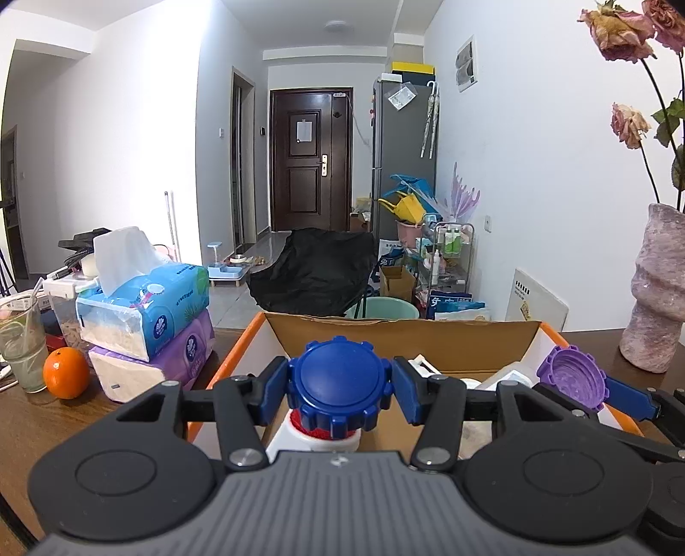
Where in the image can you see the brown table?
[34,428]

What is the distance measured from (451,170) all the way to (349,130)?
2.394 m

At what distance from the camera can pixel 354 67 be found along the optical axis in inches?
144.80

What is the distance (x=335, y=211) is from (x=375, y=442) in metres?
4.409

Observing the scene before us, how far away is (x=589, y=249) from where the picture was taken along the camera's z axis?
0.782 m

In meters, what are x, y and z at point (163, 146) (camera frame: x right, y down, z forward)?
(-1.453, -1.132, 2.149)

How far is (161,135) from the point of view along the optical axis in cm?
211.2

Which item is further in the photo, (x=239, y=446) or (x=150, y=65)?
(x=150, y=65)

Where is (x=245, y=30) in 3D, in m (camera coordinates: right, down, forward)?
(-1.114, -2.953, 2.709)

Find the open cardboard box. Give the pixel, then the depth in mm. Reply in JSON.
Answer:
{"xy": [403, 332], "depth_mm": 338}

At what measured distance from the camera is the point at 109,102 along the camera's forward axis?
6.421 ft

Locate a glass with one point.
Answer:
[24, 342]

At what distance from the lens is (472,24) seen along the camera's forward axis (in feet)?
4.585

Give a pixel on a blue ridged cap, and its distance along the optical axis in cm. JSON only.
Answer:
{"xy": [338, 381], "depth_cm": 13.2}

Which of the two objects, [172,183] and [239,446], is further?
[172,183]

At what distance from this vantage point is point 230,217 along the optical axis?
3.188 m

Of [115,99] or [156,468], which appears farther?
[115,99]

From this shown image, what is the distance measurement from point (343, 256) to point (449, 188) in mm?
1231

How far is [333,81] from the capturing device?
378.7 cm

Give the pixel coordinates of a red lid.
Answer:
(315, 434)

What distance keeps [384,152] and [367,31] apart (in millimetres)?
1858

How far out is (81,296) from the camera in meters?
0.241
